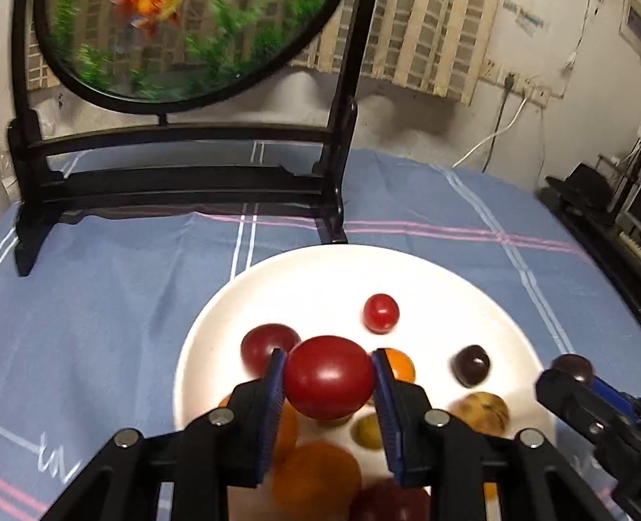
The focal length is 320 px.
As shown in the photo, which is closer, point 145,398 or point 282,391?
point 282,391

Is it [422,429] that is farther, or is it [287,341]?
[287,341]

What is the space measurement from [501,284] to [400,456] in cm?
29.6

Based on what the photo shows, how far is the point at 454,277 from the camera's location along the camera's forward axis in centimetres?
26.7

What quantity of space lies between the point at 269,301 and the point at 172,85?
0.692 ft

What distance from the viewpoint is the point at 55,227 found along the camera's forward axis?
0.919ft

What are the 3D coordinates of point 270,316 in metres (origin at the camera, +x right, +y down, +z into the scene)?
(-0.036, 0.041, 0.228)

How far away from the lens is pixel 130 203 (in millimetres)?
296

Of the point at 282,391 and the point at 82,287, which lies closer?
the point at 282,391

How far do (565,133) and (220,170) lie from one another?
131.6cm

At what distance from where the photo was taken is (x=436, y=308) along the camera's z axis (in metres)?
0.258

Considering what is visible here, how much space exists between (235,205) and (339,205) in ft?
0.415

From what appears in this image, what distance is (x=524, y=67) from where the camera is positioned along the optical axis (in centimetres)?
78.9

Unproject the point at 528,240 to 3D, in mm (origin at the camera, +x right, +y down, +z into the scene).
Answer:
(288, -31, 378)

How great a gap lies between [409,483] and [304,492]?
7.9 cm

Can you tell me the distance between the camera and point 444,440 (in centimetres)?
6.5

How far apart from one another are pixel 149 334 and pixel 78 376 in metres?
0.066

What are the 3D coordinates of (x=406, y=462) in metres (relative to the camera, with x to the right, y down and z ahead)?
(0.020, 0.048, 0.064)

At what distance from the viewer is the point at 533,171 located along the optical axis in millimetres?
1037

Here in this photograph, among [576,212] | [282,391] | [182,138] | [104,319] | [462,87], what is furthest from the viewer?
[576,212]

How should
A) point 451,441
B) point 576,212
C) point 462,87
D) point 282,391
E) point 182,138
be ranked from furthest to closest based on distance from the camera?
point 576,212, point 462,87, point 182,138, point 282,391, point 451,441

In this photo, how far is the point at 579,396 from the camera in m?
0.093

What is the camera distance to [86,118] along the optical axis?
0.767 meters
